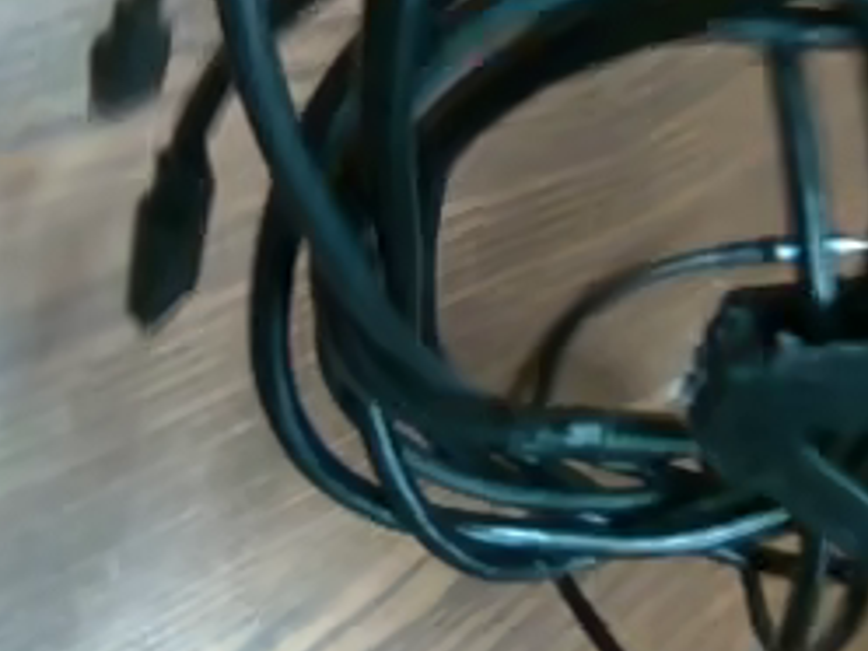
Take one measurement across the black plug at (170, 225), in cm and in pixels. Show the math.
Actual size ≈ 3.9 cm
Opposite edges: (153, 328), (182, 156)
Size in the image = √((182 - 153)² + (328 - 156)²) = 174 px
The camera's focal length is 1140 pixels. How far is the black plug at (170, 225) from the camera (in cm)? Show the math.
Depth = focal length · actual size / size in the image = 1140 · 3.9 / 174 = 25.6 cm
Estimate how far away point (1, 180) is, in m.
0.233
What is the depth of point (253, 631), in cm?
27.2
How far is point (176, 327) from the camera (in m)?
0.256
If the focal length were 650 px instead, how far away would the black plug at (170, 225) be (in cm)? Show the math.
Depth = focal length · actual size / size in the image = 650 · 3.9 / 174 = 14.6 cm
